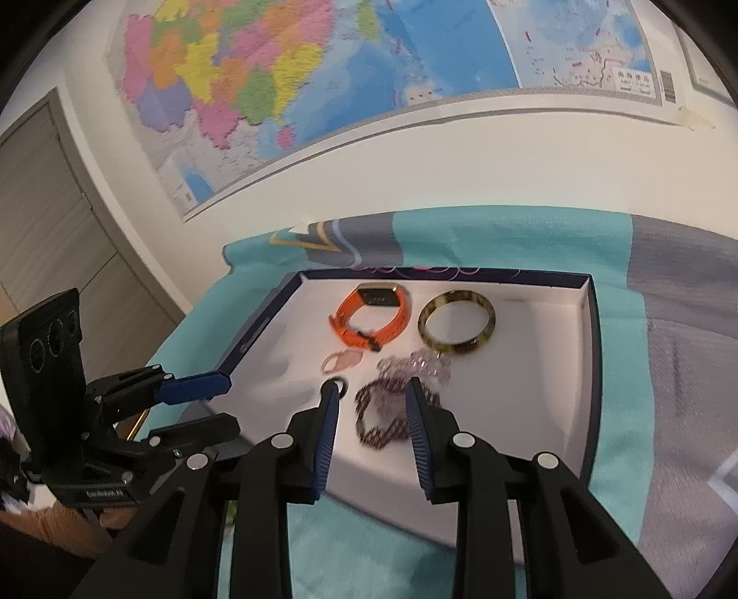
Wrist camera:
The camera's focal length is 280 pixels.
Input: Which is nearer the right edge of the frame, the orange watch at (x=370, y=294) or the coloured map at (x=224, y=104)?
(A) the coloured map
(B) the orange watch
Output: B
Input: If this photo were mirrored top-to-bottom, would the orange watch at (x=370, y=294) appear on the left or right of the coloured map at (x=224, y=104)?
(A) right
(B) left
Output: A
